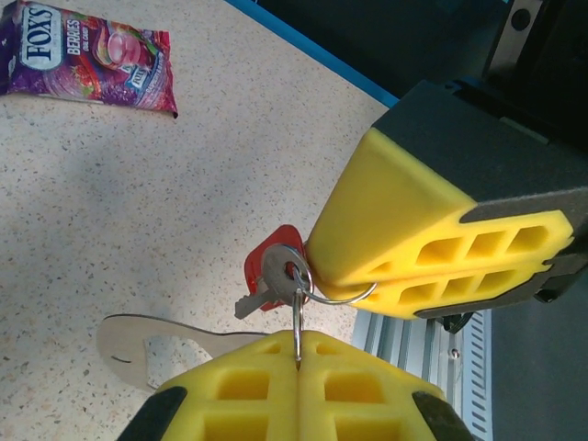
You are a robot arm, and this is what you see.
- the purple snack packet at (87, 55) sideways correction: Left: 21.2 centimeters.
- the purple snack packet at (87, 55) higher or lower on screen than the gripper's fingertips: Higher.
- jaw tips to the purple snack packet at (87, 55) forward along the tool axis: 31.5 centimeters.
